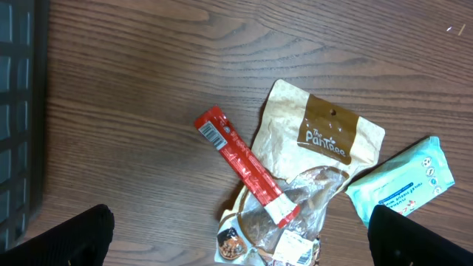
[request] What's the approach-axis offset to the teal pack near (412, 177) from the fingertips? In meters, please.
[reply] The teal pack near (412, 177): 0.170 meters.
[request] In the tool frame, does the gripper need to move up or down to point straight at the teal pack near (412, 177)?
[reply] To aim directly at the teal pack near (412, 177), the end effector must shift, in its own frame, down.
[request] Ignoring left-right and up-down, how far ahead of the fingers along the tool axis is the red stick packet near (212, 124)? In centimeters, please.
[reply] About 17.1 centimeters.
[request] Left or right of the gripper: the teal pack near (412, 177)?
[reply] Right, no doubt.
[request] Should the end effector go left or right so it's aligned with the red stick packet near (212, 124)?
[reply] I'd say left.
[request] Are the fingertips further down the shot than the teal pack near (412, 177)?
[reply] Yes.
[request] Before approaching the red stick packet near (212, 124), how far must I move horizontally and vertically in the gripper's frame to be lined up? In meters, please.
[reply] Move the gripper 0.027 meters to the left and 0.035 meters down.
